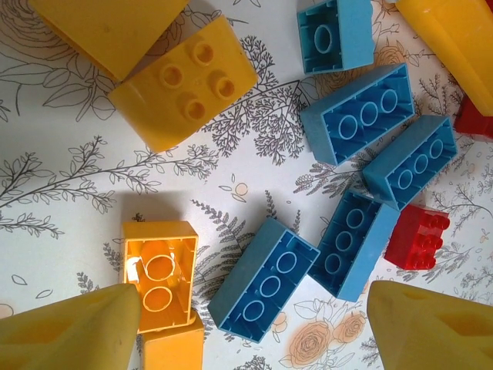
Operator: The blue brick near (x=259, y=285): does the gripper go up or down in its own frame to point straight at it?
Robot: Down.
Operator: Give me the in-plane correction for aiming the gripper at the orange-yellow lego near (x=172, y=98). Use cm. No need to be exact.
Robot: Left 3 centimetres; up 5 centimetres.
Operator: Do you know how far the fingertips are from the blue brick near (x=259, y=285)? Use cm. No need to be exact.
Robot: Around 7 centimetres.
